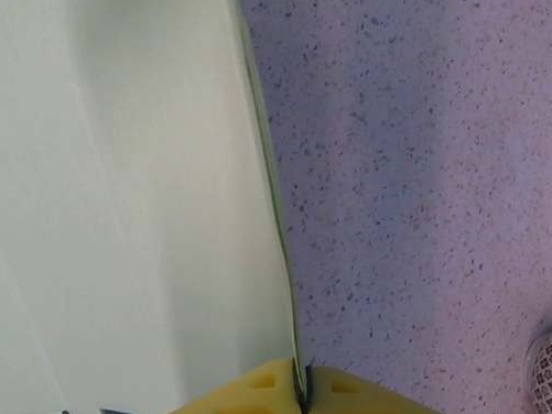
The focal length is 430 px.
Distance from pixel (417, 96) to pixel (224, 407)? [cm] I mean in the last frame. 22.5
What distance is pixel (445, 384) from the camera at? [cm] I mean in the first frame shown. 27.9
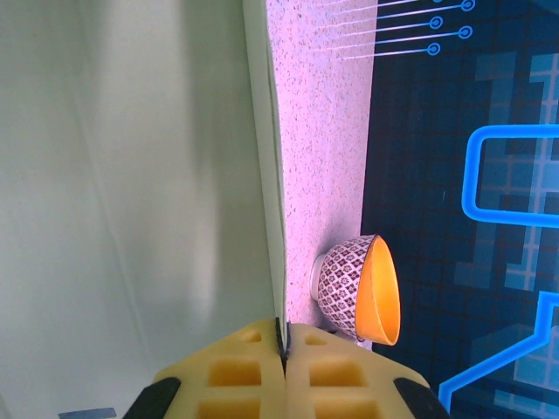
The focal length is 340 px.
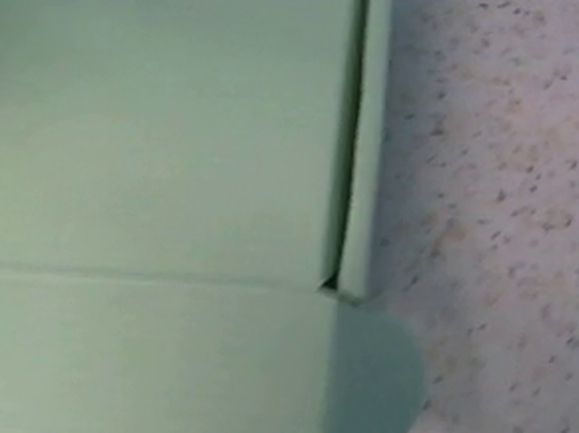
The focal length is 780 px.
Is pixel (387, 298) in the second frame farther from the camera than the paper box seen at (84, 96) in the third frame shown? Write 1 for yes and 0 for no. 1
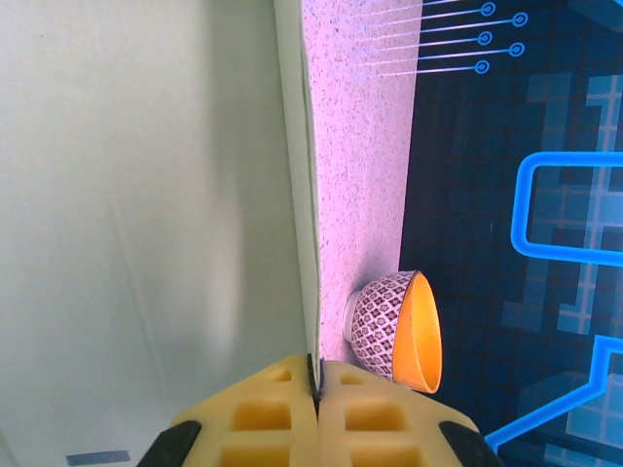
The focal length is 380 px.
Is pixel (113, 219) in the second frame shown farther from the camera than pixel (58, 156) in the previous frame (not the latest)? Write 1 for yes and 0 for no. 0
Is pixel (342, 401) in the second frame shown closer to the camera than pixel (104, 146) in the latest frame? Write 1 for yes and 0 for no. 1
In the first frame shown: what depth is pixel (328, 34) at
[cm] 22.3
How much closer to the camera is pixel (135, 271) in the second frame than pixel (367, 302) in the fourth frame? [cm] 19.3
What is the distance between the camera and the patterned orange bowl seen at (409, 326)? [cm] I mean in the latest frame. 32.1
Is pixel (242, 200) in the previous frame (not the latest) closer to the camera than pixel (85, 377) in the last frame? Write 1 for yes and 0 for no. 0
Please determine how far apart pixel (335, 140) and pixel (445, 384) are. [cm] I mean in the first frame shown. 18.1
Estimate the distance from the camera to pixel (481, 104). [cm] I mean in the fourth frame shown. 50.1
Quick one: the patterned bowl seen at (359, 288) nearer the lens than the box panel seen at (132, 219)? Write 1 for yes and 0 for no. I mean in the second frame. 0
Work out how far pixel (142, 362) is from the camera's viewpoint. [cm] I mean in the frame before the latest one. 17.1
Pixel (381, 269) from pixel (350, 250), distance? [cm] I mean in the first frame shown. 2.6
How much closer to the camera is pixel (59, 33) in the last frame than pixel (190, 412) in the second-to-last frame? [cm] 4.6
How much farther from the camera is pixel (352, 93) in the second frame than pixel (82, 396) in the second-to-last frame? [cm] 27.5
